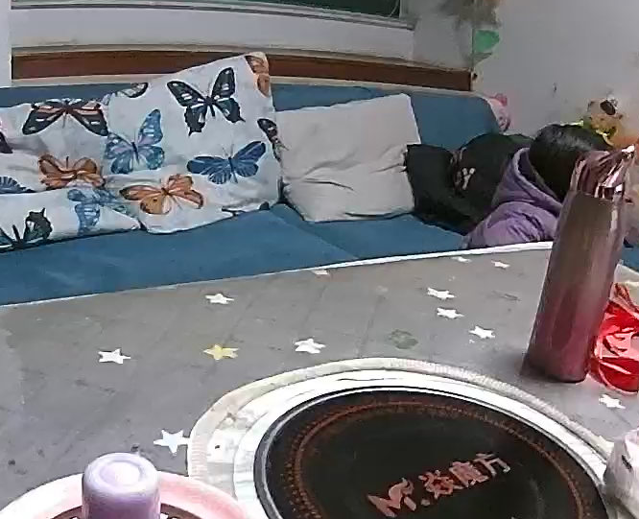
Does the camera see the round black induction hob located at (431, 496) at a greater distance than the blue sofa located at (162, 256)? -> No
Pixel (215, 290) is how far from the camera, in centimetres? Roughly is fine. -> Maybe 69 centimetres.
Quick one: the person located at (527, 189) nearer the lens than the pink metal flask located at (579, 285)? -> No
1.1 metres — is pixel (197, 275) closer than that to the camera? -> No
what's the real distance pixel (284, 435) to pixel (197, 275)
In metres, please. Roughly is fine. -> About 1.18 metres, straight-line.
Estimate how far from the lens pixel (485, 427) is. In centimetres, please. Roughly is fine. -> 52 centimetres or so.
